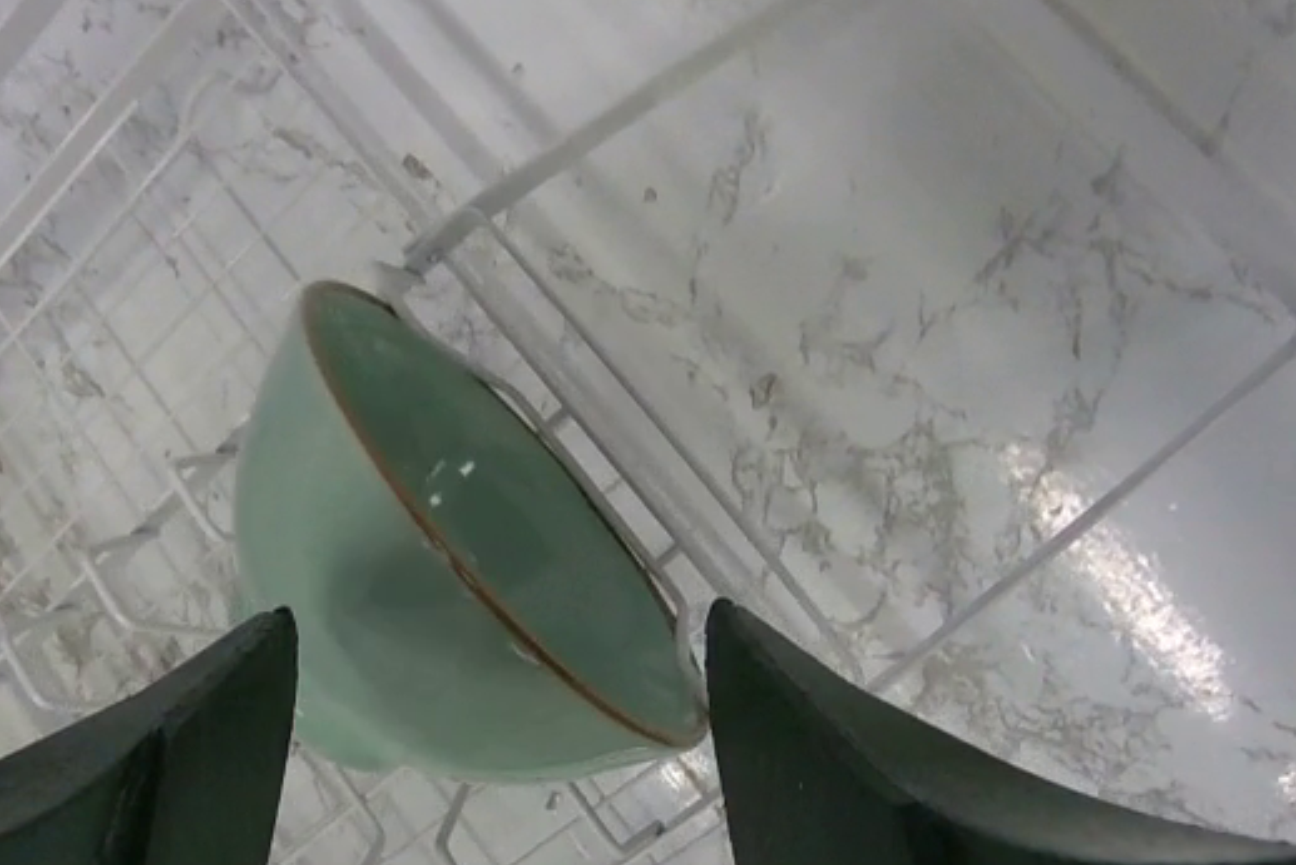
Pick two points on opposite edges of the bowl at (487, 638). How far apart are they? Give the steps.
Actual span ≈ 8.9 cm
Opposite edges: (270, 366), (559, 779)
Apparent span = √((559 - 270)² + (779 - 366)²) = 504 px
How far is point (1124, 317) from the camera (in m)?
0.306
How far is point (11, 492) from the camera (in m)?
0.465
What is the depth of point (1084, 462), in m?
0.311
